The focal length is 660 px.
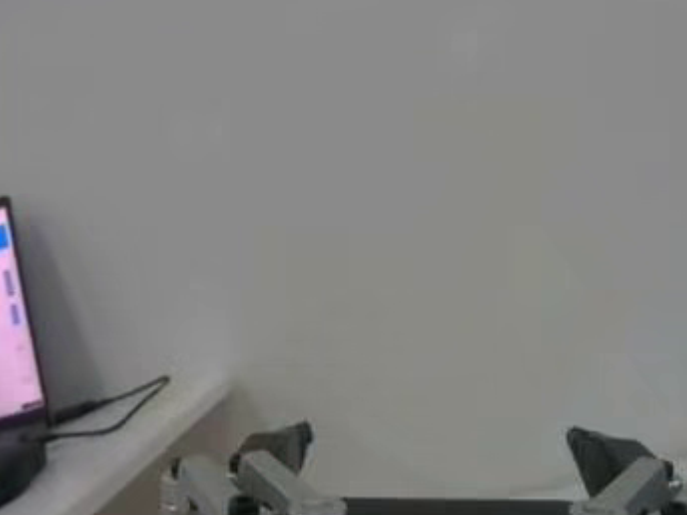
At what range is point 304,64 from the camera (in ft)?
2.177

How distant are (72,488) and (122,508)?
305 millimetres

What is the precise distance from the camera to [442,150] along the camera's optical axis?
0.640m

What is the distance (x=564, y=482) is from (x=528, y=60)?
421 mm

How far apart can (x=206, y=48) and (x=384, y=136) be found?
203 mm

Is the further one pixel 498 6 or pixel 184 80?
pixel 184 80

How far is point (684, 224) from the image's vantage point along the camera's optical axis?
1.941 ft

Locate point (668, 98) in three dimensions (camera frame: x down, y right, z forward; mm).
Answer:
(-146, 299, 579)

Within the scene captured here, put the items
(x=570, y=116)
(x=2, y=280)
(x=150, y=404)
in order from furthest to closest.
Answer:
1. (x=2, y=280)
2. (x=150, y=404)
3. (x=570, y=116)

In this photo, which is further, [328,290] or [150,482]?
[150,482]

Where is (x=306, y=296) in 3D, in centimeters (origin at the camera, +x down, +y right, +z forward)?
(4.1, -3.7, 69.9)

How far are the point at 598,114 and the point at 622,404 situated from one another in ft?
0.939

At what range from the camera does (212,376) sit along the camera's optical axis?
730 millimetres

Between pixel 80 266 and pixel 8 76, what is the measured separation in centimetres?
21.5

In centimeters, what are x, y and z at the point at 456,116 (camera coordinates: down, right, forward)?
(-13.6, 11.0, 63.2)

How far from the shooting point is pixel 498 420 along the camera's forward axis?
0.664 meters

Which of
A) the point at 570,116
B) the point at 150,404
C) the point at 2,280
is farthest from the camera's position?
the point at 2,280

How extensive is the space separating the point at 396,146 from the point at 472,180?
82 mm

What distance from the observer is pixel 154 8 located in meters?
0.697

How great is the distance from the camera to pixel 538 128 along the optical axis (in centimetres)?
61.3

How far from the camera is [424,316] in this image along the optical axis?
0.669 metres

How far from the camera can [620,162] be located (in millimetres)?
598
